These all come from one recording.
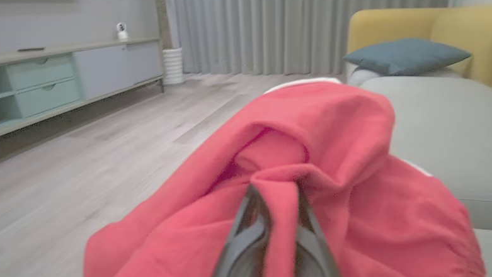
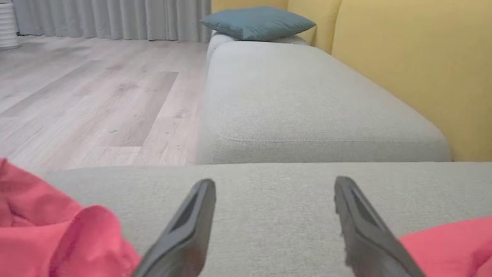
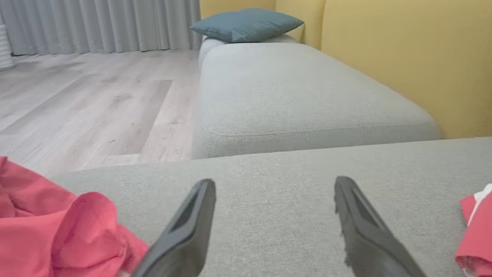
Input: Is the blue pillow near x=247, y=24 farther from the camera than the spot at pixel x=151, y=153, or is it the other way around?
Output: The blue pillow near x=247, y=24 is farther.
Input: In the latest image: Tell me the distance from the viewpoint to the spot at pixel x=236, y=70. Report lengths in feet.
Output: Estimated at 3.3 ft.
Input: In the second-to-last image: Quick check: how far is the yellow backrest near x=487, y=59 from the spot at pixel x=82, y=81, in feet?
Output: Around 6.9 ft, point to point.
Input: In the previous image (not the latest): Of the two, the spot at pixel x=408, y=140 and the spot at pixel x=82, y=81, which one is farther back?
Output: The spot at pixel x=82, y=81 sits farther back.
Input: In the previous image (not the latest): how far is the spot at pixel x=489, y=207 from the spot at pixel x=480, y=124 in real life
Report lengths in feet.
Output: I get 1.3 ft.
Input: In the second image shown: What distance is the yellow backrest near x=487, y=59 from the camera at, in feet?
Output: 2.0 ft from the camera.
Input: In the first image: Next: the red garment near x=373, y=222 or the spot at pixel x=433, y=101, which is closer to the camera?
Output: The red garment near x=373, y=222 is nearer.
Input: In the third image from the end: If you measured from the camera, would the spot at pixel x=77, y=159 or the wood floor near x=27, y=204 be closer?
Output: The wood floor near x=27, y=204 is closer to the camera.
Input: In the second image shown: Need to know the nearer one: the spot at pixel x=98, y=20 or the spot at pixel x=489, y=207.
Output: Should be the spot at pixel x=489, y=207.
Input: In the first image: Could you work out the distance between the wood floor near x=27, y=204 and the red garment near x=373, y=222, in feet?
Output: 4.8 ft or so.
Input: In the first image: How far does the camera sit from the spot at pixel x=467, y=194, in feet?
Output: Estimated at 1.7 ft.
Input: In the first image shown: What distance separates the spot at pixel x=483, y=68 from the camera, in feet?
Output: Around 4.6 ft.
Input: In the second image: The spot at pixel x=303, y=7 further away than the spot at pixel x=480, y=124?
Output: Yes
